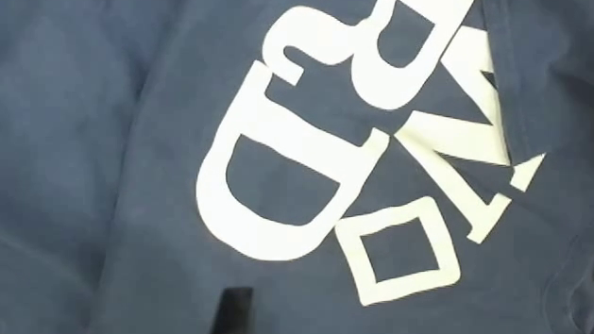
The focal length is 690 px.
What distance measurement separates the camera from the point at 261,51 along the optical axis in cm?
44.1

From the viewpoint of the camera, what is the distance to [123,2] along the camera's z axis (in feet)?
1.393

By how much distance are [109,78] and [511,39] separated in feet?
0.845

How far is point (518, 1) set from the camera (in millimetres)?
448

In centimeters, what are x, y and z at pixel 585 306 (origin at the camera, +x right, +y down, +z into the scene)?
(22.9, 11.0, 53.9)

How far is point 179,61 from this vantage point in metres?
0.437

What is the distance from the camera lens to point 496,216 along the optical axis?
501 mm

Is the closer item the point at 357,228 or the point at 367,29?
the point at 367,29

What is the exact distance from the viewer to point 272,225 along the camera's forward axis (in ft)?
1.580

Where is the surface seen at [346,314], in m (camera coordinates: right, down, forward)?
(0.037, 0.111, 0.510)

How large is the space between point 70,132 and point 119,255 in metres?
0.087

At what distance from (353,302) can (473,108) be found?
0.536ft

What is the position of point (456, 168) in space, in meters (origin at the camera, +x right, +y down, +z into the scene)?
(0.111, 0.001, 0.483)

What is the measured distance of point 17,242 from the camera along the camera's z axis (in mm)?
462

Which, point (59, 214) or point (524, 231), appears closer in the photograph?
point (59, 214)

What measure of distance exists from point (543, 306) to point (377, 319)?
135 millimetres

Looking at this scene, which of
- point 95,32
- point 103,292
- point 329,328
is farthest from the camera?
point 329,328

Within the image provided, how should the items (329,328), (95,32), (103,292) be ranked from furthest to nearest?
(329,328)
(103,292)
(95,32)

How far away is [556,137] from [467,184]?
0.226 feet

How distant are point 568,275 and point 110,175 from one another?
34.8 cm

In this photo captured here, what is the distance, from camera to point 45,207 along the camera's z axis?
1.503ft

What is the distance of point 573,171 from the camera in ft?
1.627
